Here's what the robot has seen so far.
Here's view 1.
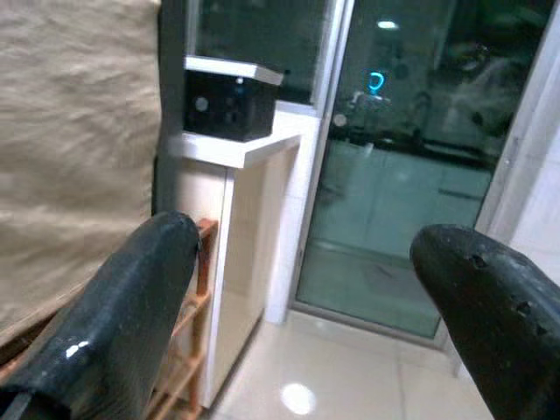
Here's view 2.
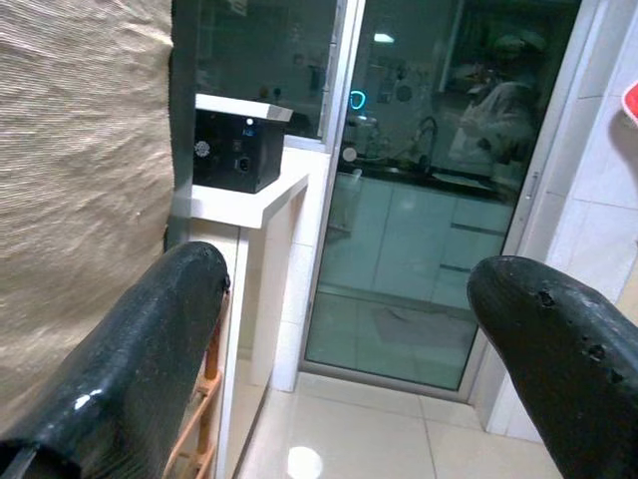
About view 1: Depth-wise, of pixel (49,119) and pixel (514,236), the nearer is pixel (49,119).
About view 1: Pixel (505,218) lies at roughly 108 cm from the camera.
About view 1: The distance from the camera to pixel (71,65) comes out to 34 cm.
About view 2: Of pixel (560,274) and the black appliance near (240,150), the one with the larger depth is the black appliance near (240,150).
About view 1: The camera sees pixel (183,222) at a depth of 9 cm.
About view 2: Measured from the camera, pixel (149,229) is 43 cm away.
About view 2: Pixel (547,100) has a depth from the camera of 110 cm.
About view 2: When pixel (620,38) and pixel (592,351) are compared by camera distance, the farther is pixel (620,38).
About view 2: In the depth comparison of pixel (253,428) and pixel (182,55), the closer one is pixel (182,55).
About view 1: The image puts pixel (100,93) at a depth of 38 cm.
